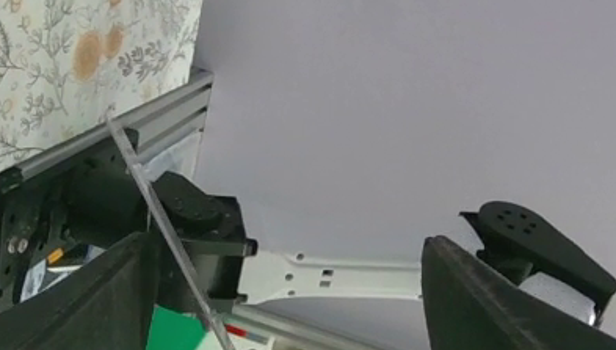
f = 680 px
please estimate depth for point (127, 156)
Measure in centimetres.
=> 58
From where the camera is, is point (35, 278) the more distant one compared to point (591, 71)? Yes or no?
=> No
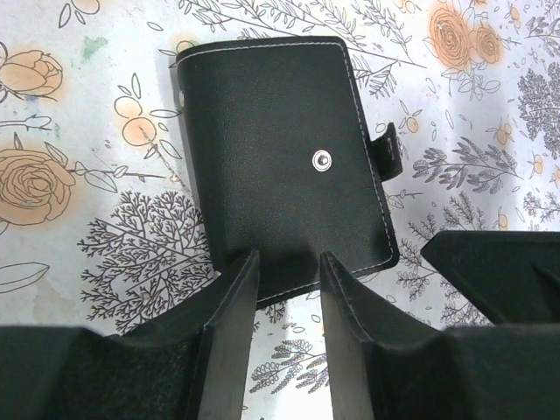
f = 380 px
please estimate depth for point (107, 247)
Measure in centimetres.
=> 14
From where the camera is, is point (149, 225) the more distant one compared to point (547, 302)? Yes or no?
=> Yes
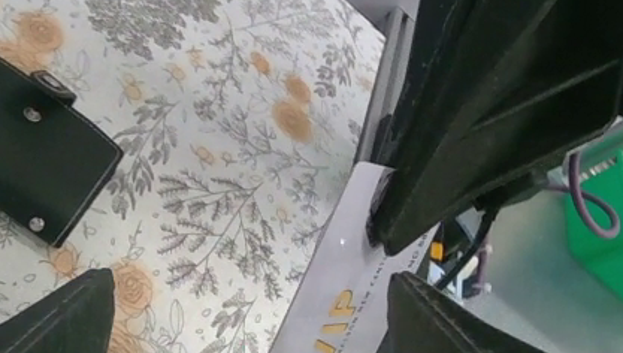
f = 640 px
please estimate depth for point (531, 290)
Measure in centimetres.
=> 62
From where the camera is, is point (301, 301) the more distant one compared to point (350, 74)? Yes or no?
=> No
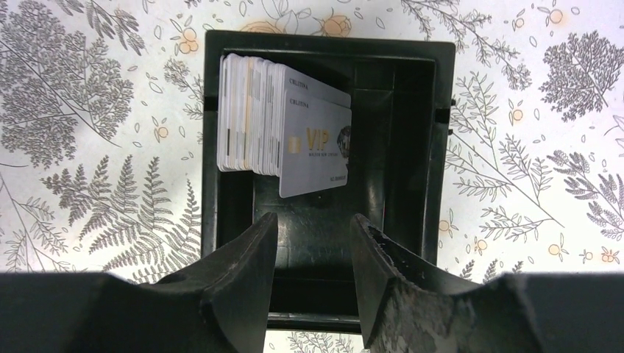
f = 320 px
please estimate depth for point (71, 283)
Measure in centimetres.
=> 3
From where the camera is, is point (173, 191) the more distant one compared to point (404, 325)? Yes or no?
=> Yes
